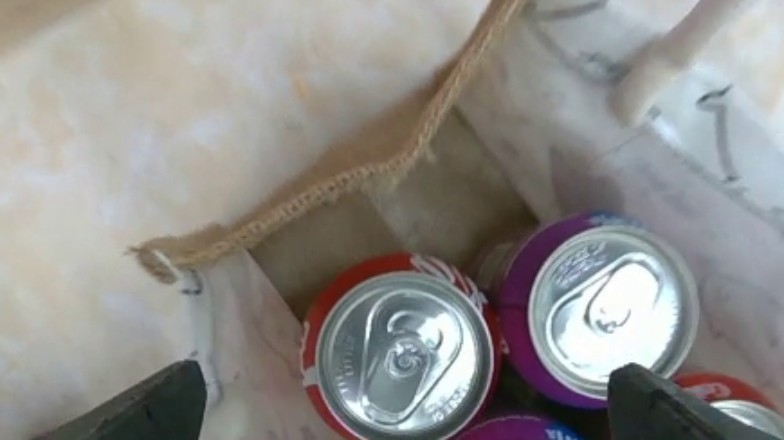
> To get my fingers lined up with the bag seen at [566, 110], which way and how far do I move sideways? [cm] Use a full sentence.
With respect to the gripper tips, the lateral displacement of the bag seen at [566, 110] is 5.1 cm right.
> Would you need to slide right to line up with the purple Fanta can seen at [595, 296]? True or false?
true
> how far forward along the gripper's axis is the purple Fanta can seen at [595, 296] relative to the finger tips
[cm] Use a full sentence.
In the gripper's forward direction, the gap from the tips to the purple Fanta can seen at [595, 296] measures 5.9 cm.
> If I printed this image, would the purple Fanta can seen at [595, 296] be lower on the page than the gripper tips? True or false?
False.
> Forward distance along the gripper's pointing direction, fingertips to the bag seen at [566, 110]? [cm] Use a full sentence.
Along the gripper's pointing direction, the bag seen at [566, 110] lies ahead of the fingertips by 11.0 cm.
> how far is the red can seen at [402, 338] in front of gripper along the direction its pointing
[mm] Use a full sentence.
The approach-axis offset between the TCP and the red can seen at [402, 338] is 46 mm.
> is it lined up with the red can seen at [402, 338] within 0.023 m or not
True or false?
false
